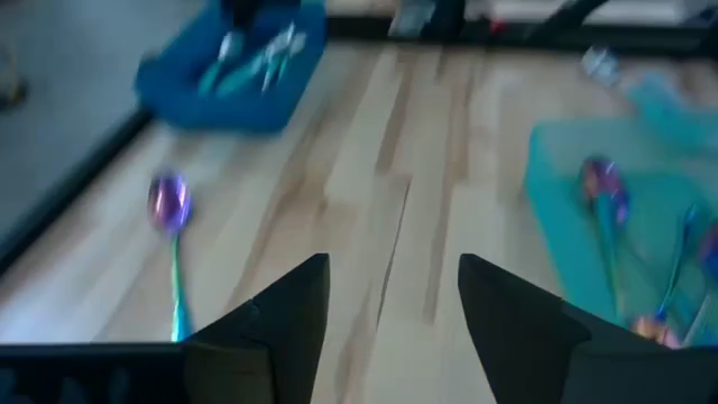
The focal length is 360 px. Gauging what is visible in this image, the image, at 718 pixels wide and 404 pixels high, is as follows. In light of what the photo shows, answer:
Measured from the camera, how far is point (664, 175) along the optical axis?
1.198ft

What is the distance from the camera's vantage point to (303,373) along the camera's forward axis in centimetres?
7.7

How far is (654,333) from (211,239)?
0.385 m

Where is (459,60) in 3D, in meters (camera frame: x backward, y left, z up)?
(-0.534, -0.143, 0.214)

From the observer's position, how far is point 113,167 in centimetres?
43.7

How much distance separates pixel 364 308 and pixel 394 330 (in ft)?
0.102

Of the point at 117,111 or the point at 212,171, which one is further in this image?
the point at 117,111

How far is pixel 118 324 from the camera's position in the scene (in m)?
0.309

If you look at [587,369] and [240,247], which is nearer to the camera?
[587,369]

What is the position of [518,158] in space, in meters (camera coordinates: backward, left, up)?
(-0.399, -0.173, 0.051)

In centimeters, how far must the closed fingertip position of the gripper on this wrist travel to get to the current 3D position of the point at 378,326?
20.0

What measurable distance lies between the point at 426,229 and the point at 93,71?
291.9 centimetres

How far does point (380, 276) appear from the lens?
1.054ft

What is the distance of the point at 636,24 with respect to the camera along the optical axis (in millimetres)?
529

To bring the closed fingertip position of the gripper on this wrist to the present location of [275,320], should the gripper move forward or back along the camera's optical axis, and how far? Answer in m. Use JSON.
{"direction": "back", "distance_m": 0.044}

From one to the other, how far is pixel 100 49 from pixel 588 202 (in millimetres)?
3268

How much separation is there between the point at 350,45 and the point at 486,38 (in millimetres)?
210

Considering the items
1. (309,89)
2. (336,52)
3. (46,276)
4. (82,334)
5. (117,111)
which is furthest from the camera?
(117,111)

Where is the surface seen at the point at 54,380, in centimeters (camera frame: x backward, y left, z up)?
(-3.6, 3.1, -1.8)

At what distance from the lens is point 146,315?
0.313 metres

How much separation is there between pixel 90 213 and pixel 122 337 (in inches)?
6.54

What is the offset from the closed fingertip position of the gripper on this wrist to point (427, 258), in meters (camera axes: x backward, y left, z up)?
(-0.220, -0.049, -0.029)

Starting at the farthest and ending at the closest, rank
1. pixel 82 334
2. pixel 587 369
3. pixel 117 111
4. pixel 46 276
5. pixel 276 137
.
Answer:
pixel 117 111 → pixel 276 137 → pixel 46 276 → pixel 82 334 → pixel 587 369

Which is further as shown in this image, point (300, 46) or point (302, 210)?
point (300, 46)

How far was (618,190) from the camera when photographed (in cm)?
33.5

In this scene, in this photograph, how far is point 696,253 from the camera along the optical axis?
30.9cm

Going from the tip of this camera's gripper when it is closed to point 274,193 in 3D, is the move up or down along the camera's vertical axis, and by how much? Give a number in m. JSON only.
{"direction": "up", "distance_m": 0.032}
